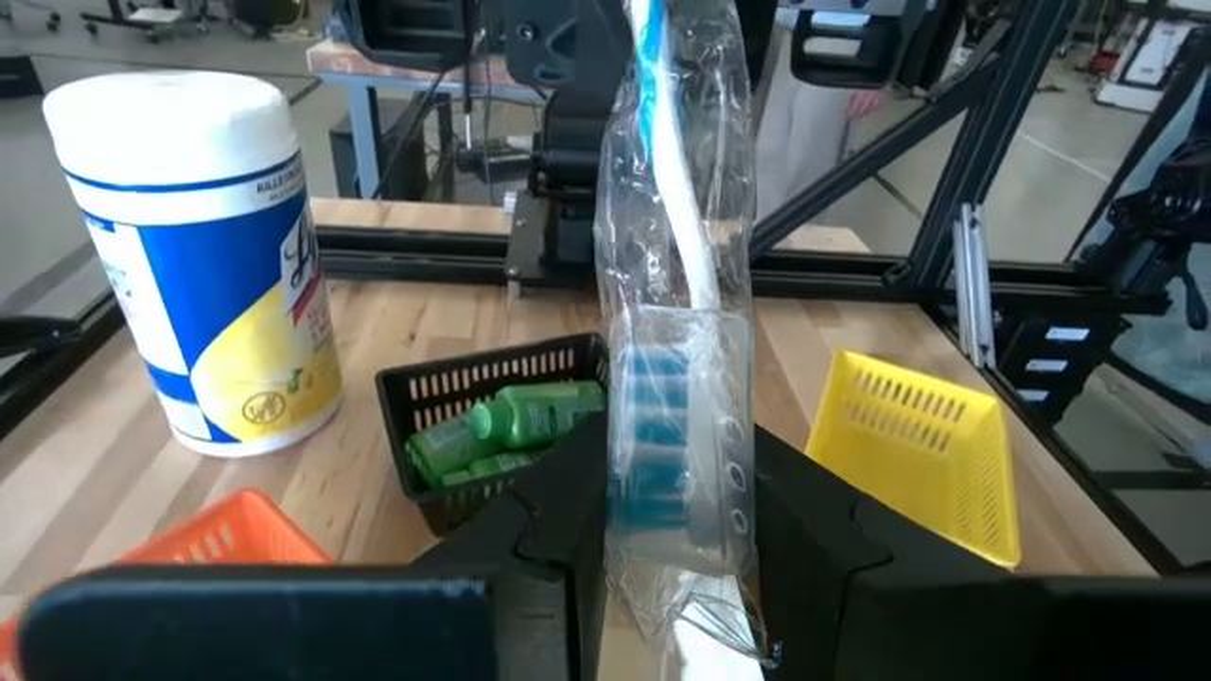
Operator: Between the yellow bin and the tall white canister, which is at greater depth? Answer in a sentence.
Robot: I'd go with the yellow bin.
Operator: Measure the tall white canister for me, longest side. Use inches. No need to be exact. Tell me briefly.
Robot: Best guess, 9 inches.
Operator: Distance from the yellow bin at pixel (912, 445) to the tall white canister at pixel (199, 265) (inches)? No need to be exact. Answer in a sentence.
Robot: The distance is about 19 inches.
